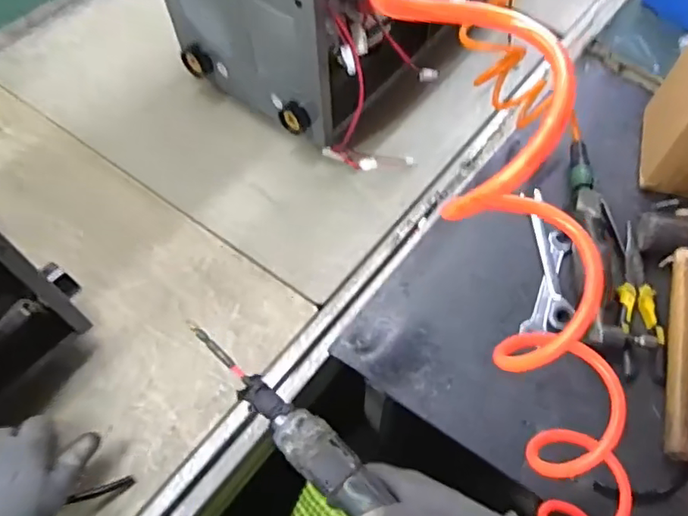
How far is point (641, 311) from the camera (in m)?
0.619
